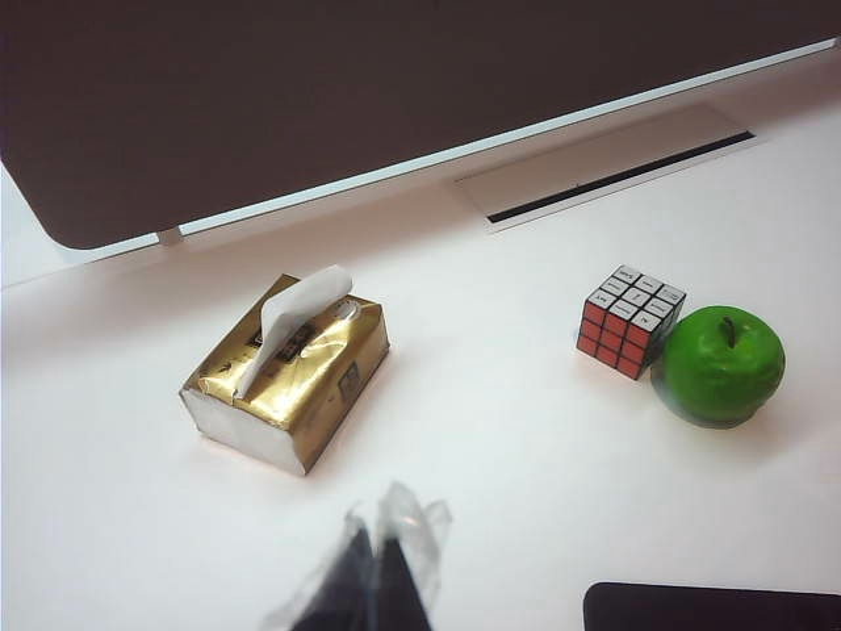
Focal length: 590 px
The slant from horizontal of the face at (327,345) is 9 degrees.
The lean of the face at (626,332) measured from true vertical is 3 degrees.
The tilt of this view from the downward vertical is 44 degrees.
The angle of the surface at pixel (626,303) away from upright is 89 degrees.
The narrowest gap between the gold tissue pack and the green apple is 21.5 cm.
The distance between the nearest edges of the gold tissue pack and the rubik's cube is 15.9 cm.
